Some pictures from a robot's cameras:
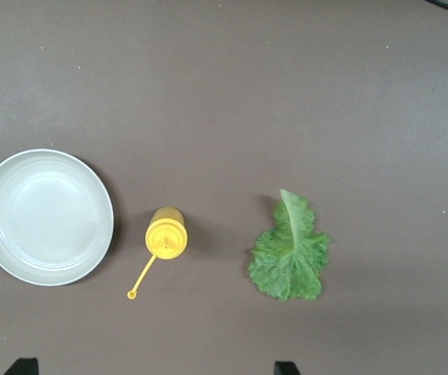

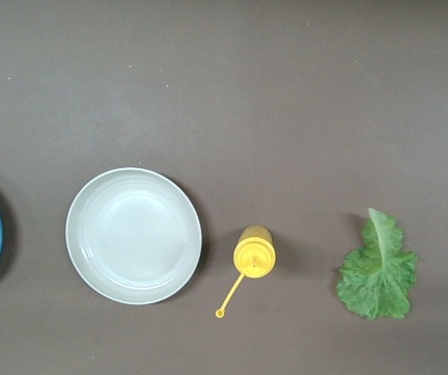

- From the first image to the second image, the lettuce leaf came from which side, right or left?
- Left.
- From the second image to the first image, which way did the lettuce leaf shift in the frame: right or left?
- Left.
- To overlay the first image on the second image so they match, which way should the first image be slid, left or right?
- Right.
